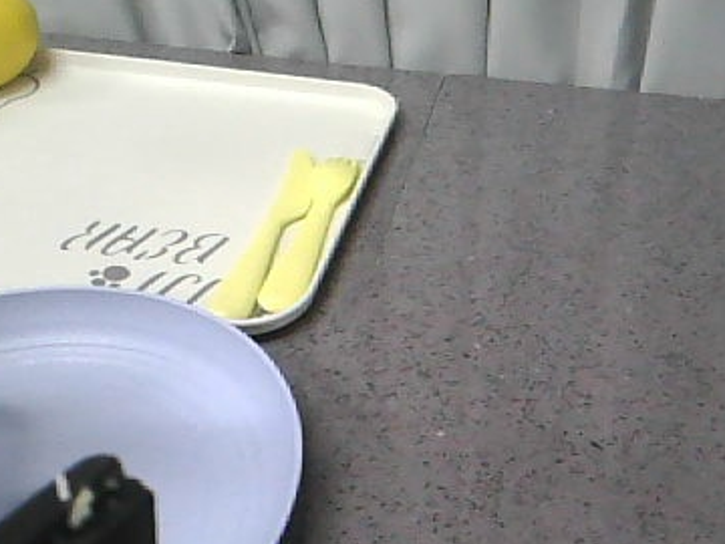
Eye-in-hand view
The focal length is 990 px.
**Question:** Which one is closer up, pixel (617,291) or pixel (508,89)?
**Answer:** That would be pixel (617,291).

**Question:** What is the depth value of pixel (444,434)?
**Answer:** The depth is 43.2 cm.

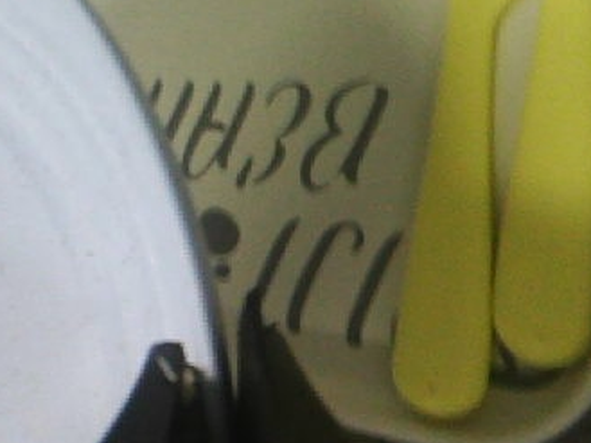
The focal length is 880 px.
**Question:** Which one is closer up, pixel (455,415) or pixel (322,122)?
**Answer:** That would be pixel (455,415).

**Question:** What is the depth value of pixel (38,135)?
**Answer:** The depth is 14.7 cm.

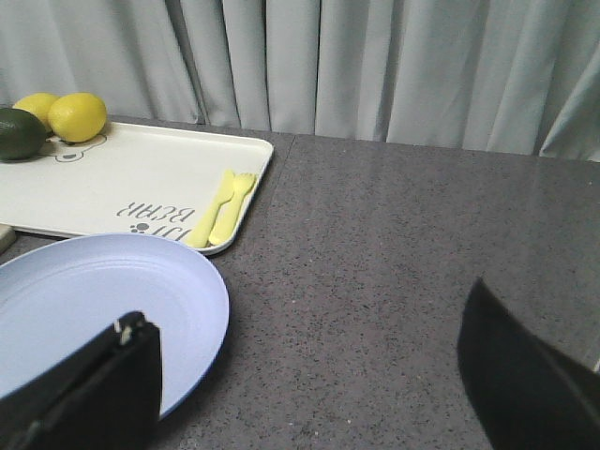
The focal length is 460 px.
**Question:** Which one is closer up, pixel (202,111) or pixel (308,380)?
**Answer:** That would be pixel (308,380).

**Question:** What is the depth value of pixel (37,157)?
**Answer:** The depth is 62.8 cm.

